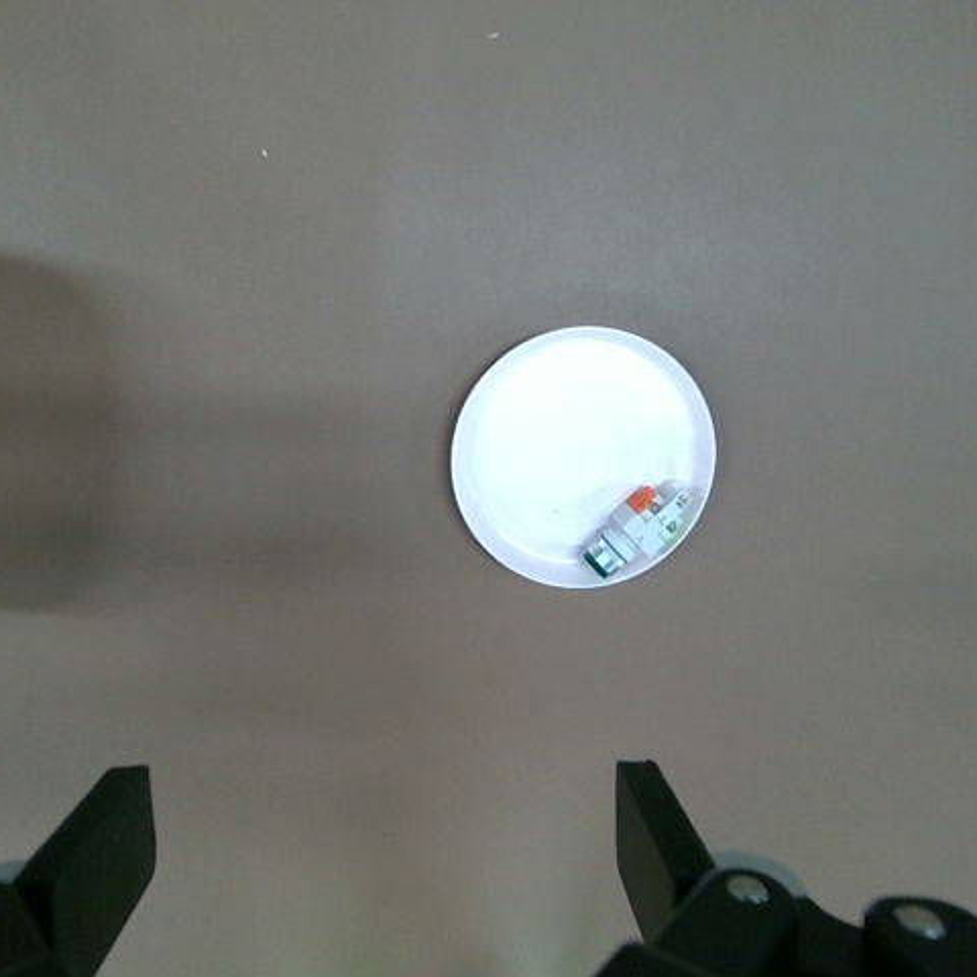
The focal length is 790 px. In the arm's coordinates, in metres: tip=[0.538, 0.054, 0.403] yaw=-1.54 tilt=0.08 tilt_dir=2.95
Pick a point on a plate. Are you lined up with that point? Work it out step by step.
Plate: at (587, 416)
Spot straight below the gripper: (425, 463)
Error right in the picture ≈ 0.114 m
Error up in the picture ≈ 0.033 m
Picture right, in the arm's axes = (cos(yaw), sin(yaw)) = (cos(-1.54), sin(-1.54)) = (0.031, -1.000)
Picture up, in the arm's axes = (-sin(yaw), cos(yaw)) = (1.000, 0.031)
Move = error right × picture right + error up × picture up = 0.114 × (0.031, -1.000) + 0.033 × (1.000, 0.031) = (0.037, -0.113) m
Goal = tip + move = (0.538, 0.054) + (0.037, -0.113) = (0.575, -0.059) m
Distance to move = √(0.037² + (-0.113)²) = 0.119 m
Lined up (within 0.02 m)? 0.119 ≥ 0.02, so no
